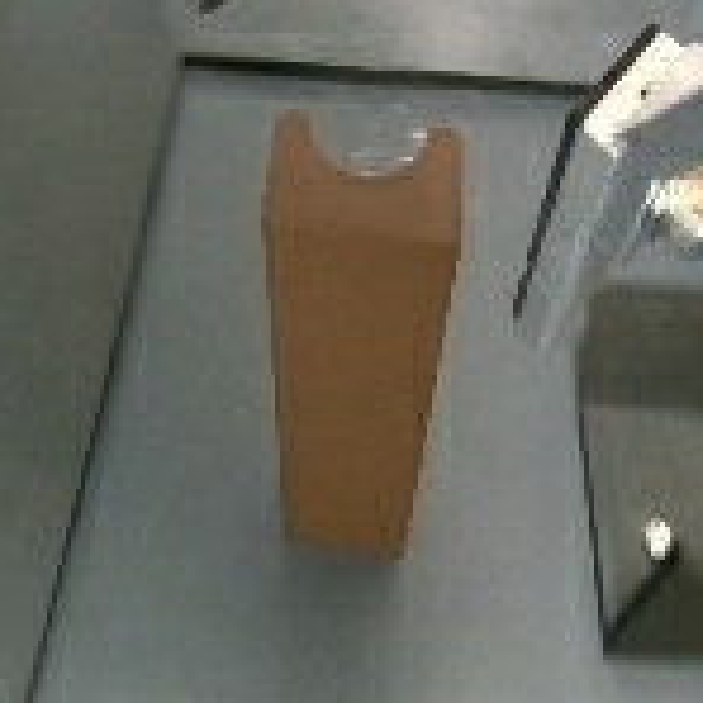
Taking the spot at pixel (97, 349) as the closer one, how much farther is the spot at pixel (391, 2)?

3.0 inches

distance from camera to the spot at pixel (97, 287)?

12.8 inches

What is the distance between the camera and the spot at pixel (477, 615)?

11.6 inches

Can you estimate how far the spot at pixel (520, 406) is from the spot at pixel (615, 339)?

1.8 inches

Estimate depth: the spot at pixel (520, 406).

13.1 inches

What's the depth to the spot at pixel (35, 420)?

11.4 inches

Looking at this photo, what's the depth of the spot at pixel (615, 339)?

12.5 inches

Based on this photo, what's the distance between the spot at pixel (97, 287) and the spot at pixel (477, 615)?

7.5 inches

